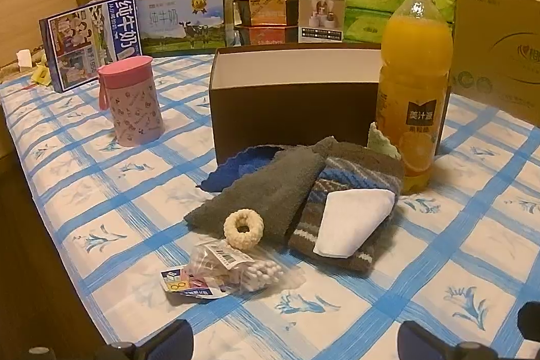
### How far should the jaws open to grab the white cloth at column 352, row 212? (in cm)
Best guess: 5.4 cm.

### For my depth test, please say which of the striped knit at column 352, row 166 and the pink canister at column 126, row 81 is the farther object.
The pink canister sits farther back.

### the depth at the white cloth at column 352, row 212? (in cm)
The white cloth at column 352, row 212 sits about 37.6 cm away.

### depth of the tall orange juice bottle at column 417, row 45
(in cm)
Roughly 37.7 cm from the viewpoint.

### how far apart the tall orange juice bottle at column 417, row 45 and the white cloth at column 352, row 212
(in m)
About 0.208 m.

